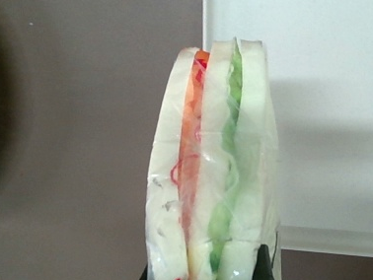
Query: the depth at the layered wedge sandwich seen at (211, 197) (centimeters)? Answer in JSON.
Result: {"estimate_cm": 12.7}
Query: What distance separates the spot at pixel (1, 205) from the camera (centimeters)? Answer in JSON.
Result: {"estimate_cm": 43.6}
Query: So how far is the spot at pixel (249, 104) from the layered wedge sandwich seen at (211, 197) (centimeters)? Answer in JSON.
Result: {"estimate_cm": 3.8}
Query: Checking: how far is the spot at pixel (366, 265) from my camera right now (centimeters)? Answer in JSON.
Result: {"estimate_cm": 33.4}
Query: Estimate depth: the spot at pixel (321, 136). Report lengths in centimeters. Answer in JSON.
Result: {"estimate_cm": 32.1}
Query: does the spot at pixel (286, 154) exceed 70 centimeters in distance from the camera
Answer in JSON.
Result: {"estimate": false}
